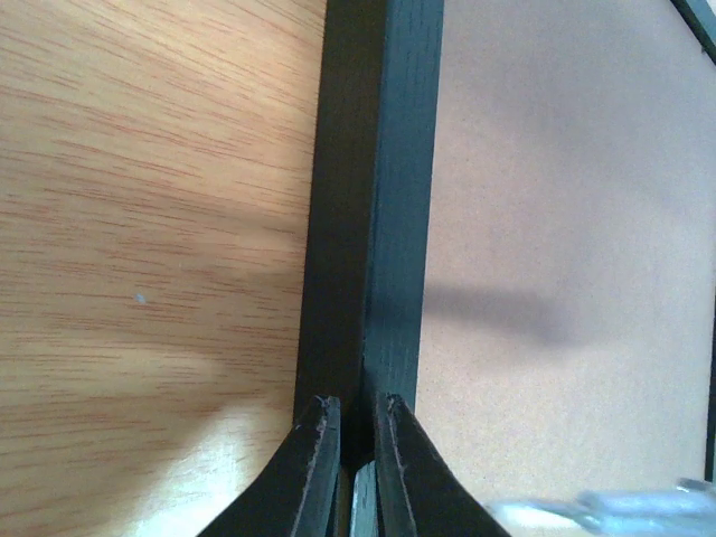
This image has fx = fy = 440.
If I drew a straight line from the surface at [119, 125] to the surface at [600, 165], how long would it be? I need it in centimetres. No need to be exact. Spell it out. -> Seventeen centimetres
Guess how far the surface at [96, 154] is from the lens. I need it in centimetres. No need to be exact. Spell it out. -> Eight centimetres
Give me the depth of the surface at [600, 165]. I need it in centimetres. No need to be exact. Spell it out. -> Eighteen centimetres
